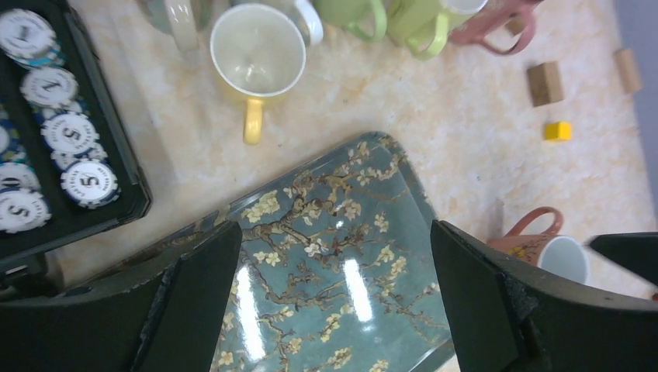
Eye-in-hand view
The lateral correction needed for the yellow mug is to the left.
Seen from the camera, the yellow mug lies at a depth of 35.4 cm.
